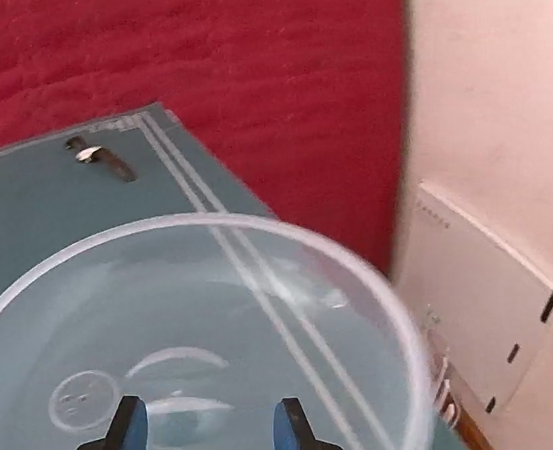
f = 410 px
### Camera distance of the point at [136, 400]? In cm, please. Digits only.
10.7

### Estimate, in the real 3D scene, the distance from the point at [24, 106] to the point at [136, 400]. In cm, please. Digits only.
60.2

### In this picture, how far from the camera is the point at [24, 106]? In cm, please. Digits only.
54.0

